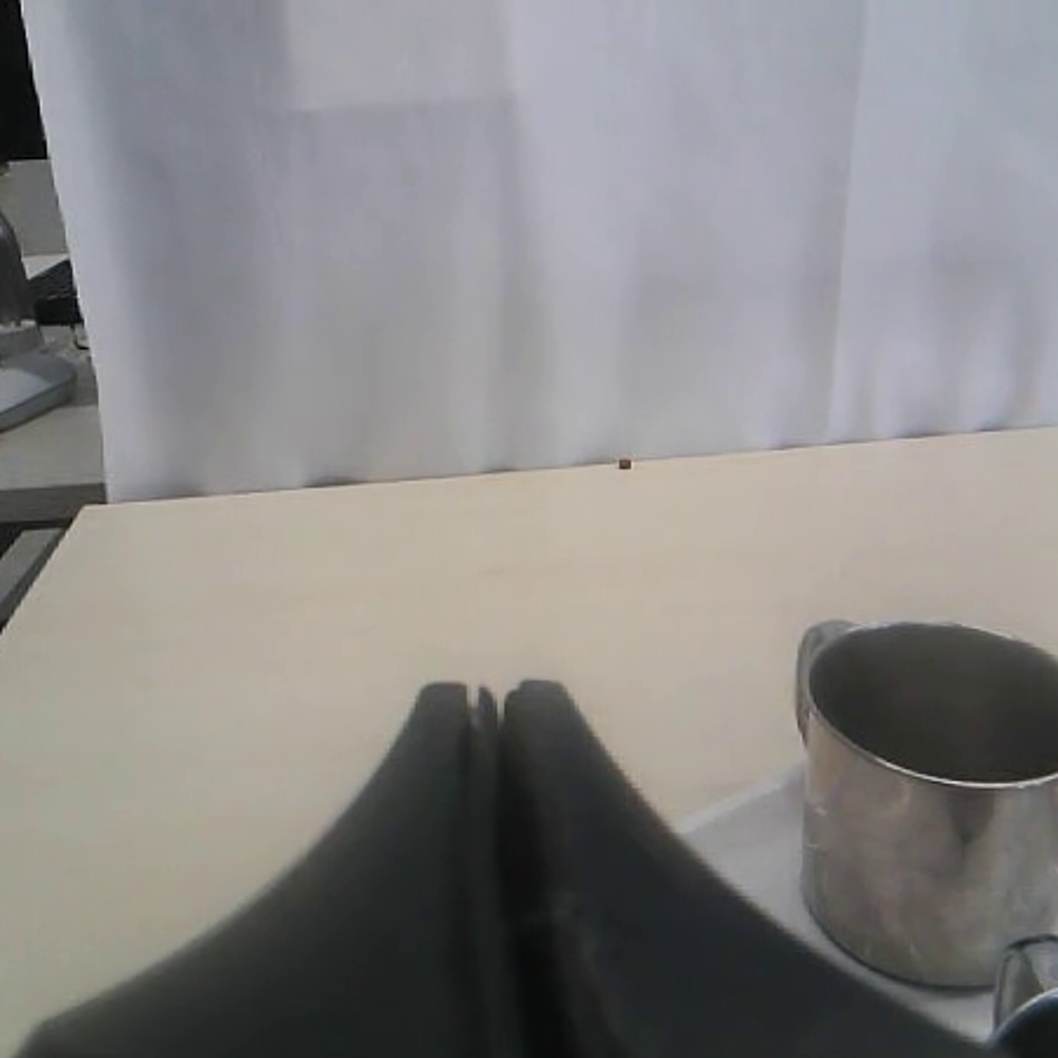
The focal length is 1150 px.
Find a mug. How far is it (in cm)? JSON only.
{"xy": [951, 737], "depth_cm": 37.9}
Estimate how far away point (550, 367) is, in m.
0.681
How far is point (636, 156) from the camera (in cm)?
61.8
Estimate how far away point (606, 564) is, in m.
0.606
